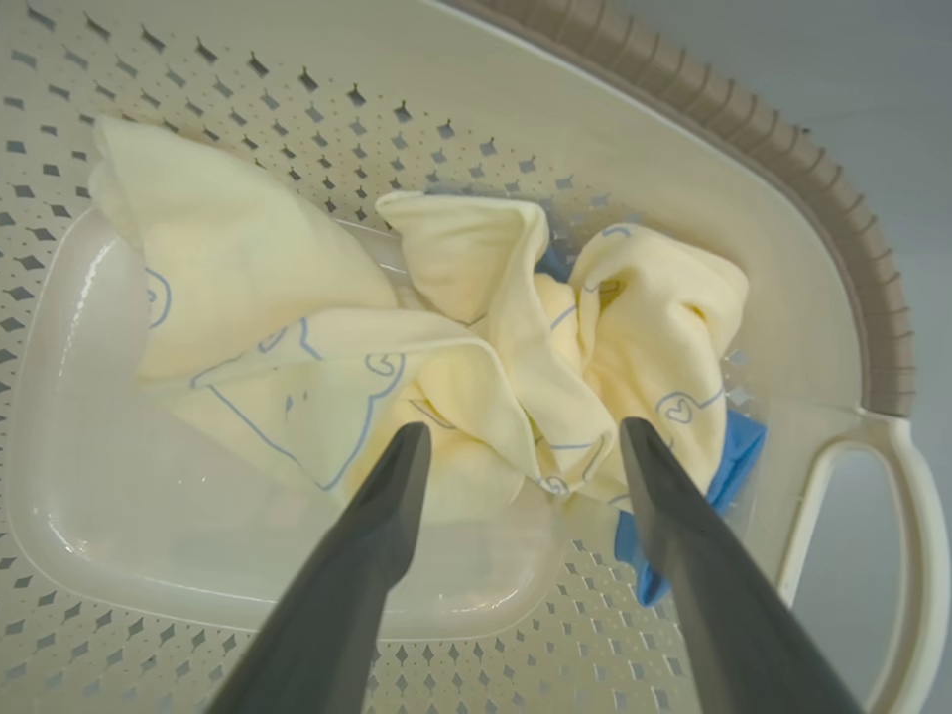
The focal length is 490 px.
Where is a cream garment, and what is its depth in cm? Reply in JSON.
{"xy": [304, 358], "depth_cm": 12.9}
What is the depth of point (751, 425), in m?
0.155
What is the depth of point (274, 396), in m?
0.141
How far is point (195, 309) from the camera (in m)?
0.160
